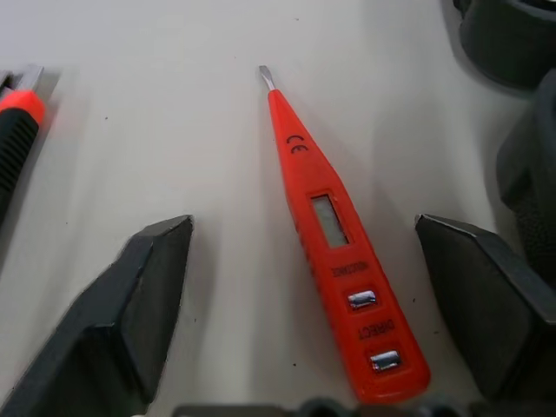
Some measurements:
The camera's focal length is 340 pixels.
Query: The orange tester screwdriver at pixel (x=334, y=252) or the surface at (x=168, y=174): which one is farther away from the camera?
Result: surface at (x=168, y=174)
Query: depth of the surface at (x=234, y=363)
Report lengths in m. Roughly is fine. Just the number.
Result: 0.09
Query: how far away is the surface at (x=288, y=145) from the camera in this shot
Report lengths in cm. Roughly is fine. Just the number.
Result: 11
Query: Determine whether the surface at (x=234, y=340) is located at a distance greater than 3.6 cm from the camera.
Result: yes
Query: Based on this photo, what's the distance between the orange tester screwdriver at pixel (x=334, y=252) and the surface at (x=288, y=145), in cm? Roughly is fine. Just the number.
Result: 4
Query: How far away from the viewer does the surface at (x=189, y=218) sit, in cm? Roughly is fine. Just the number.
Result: 10
